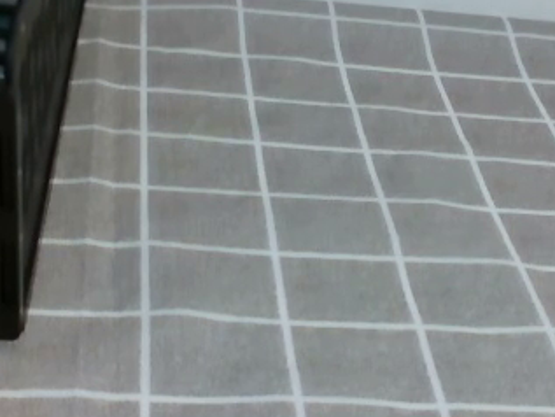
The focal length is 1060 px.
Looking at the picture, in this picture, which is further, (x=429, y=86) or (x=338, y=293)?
(x=429, y=86)

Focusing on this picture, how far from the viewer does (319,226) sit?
1.353 ft

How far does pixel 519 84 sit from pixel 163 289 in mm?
246

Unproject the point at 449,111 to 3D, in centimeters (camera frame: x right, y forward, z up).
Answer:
(8.0, 50.2, 4.5)

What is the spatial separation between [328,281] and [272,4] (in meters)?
0.220

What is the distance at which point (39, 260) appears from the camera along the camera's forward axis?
1.213 feet

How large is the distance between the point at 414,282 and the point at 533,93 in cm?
17.4

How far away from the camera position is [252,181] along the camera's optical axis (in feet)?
1.415

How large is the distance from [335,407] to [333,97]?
200mm

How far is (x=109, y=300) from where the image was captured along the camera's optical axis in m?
0.358

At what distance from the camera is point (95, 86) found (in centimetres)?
47.3

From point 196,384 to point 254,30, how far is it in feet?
0.824

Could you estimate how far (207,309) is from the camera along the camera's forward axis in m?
0.361

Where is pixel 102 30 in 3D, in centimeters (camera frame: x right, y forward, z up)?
(-8.3, 51.6, 8.3)

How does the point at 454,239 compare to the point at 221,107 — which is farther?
the point at 221,107

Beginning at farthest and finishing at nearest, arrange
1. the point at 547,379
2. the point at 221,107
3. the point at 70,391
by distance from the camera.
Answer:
the point at 221,107 → the point at 547,379 → the point at 70,391

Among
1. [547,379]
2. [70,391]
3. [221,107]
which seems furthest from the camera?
[221,107]

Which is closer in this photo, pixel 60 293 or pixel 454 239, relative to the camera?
pixel 60 293

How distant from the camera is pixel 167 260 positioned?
381 mm

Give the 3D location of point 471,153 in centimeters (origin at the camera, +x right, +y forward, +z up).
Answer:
(8.6, 47.5, 2.4)

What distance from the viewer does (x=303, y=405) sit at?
0.332m

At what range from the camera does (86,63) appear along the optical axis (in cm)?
48.8

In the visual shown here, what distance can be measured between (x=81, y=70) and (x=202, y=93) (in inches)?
2.14
